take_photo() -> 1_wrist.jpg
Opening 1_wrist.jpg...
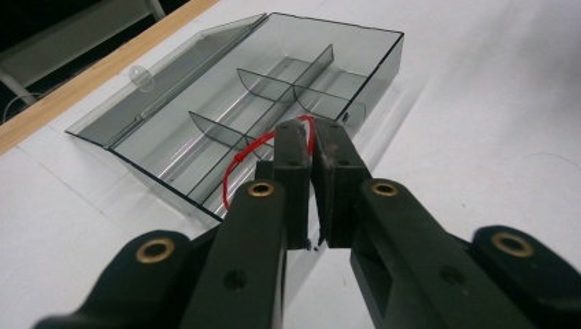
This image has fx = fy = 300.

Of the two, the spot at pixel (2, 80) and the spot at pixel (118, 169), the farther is the spot at pixel (2, 80).
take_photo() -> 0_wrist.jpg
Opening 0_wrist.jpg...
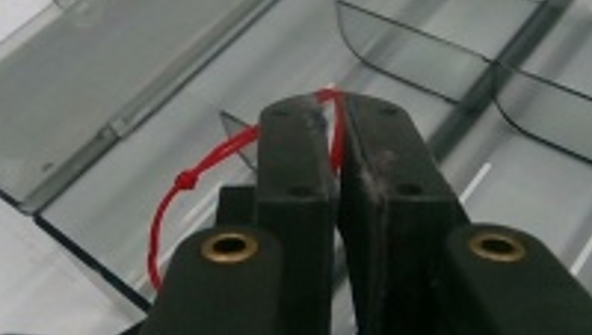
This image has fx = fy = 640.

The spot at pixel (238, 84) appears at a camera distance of 21.0 cm.
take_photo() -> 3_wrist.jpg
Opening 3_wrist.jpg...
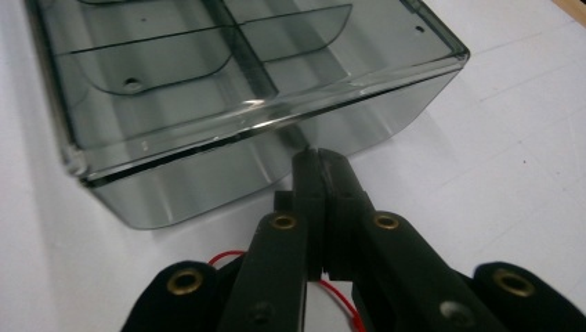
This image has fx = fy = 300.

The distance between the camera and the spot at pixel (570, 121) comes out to 17.6 cm.
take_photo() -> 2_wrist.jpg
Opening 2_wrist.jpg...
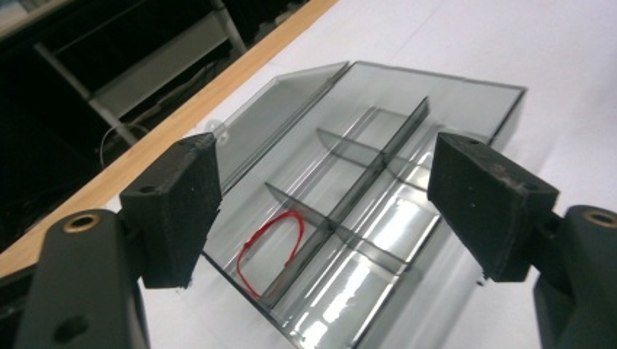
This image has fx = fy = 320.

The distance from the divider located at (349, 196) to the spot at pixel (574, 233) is 14.3 cm.
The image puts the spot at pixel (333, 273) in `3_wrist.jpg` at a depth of 7.7 cm.
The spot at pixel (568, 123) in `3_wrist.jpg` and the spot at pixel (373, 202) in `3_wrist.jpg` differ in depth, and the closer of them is the spot at pixel (373, 202) in `3_wrist.jpg`.
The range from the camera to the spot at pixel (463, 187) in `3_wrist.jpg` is 13.5 cm.
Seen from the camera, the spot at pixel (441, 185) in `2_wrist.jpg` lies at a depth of 10.6 cm.
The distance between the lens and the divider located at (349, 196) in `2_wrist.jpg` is 20.5 cm.
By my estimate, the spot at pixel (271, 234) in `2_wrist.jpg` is 22.3 cm from the camera.
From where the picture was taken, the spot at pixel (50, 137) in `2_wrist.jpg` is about 128.9 cm away.
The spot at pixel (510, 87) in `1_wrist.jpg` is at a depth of 22.4 cm.
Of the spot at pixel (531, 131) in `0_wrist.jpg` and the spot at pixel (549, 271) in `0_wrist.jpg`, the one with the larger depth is the spot at pixel (531, 131) in `0_wrist.jpg`.
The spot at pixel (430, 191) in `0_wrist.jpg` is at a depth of 8.6 cm.
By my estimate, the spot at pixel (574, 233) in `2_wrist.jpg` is 6.5 cm from the camera.
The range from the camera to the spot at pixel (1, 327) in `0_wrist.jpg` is 19.1 cm.
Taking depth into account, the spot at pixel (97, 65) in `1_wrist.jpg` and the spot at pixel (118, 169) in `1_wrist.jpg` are 24.3 cm apart.
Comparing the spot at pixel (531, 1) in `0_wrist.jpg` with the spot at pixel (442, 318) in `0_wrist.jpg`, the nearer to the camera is the spot at pixel (442, 318) in `0_wrist.jpg`.
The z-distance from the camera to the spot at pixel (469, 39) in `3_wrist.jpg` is 19.7 cm.
